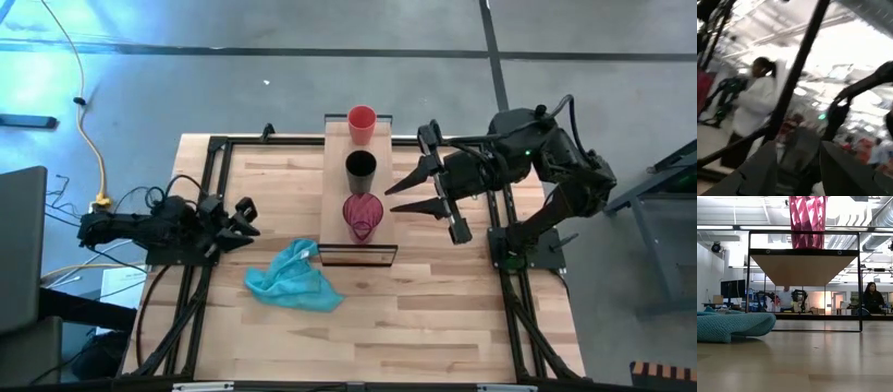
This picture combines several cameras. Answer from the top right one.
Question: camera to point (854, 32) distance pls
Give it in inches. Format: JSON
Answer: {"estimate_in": 169.0}

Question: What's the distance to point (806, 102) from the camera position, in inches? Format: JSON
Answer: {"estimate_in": 190.7}

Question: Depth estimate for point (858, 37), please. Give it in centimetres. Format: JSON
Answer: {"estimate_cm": 437.0}

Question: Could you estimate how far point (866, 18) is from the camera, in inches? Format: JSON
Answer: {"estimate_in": 131.1}

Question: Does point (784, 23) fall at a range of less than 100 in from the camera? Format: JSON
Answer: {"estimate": false}

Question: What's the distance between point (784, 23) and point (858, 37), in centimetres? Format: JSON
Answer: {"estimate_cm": 158.5}

